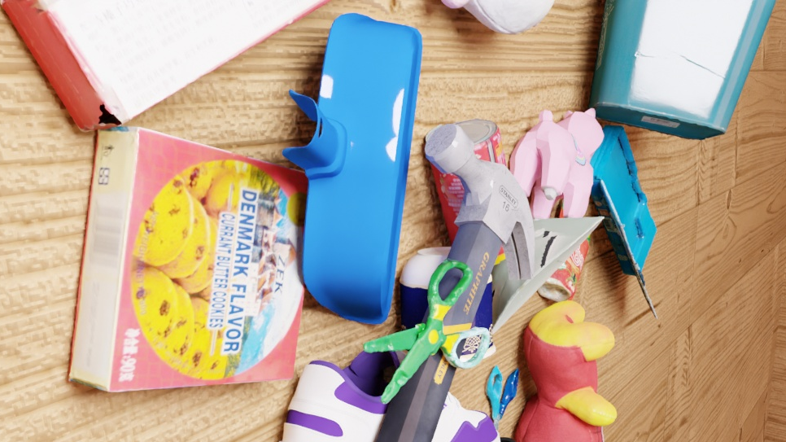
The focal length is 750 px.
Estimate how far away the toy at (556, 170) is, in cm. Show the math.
Endpoints: (545, 110), (545, 219)
True span: about 12.1 cm
Span in the image = 219 - 110 = 109 px
Depth = focal length * true span / span in the image = 750 * 12.1 / 109 = 83.3 cm
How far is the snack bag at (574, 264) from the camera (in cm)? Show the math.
Endpoints: (562, 199), (540, 296)
True span: about 12.2 cm
Span in the image = sqrt((562 - 540)^2 + (296 - 199)^2) = 99 px
Depth = focal length * true span / span in the image = 750 * 12.2 / 99 = 92.4 cm
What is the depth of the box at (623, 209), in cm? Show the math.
Endpoints: (602, 142), (656, 316)
True span: about 25.3 cm
Span in the image = sqrt((656 - 602)^2 + (316 - 142)^2) = 182 px
Depth = focal length * true span / span in the image = 750 * 25.3 / 182 = 104.3 cm
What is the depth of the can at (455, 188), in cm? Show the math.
Endpoints: (490, 121), (451, 241)
True span: about 11.6 cm
Span in the image = sqrt((490 - 451)^2 + (241 - 121)^2) = 126 px
Depth = focal length * true span / span in the image = 750 * 11.6 / 126 = 69.0 cm
